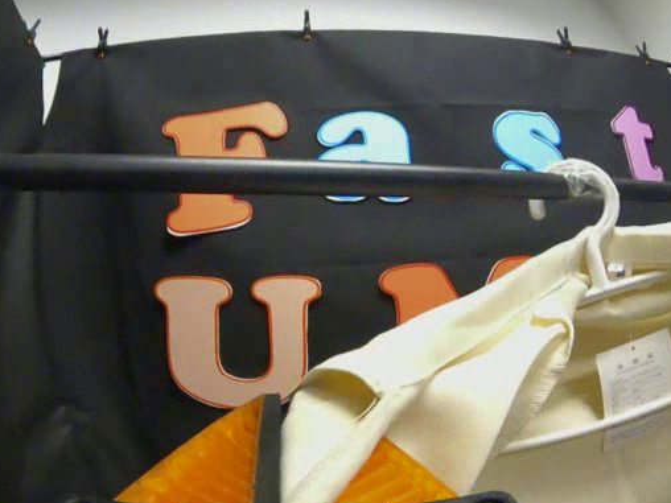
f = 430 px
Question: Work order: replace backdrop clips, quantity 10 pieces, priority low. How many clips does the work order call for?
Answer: 10 pieces

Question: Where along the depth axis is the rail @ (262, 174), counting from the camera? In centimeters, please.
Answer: 17.0 cm

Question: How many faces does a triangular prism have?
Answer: Five faces

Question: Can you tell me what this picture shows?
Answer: A cream garment hangs on a white hanger from a dark rail, in front of a black backdrop decorated with colourful cut-out letters, with orange gripper fingers at the bottom edge.

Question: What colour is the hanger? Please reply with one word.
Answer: White

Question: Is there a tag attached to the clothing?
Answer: Yes, there is.

